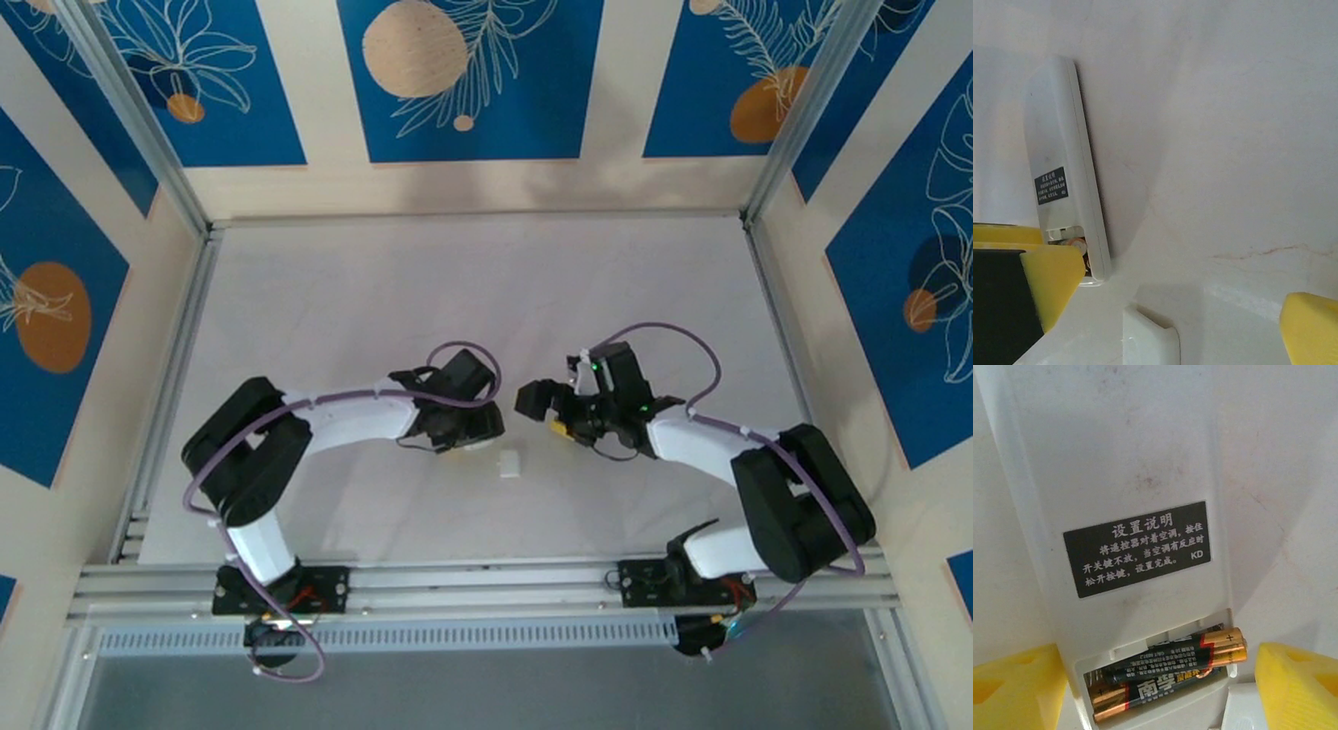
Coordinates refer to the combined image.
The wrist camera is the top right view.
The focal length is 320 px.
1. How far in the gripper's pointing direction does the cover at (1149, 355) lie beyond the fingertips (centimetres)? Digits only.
3.5
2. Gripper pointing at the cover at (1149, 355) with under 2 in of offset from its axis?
no
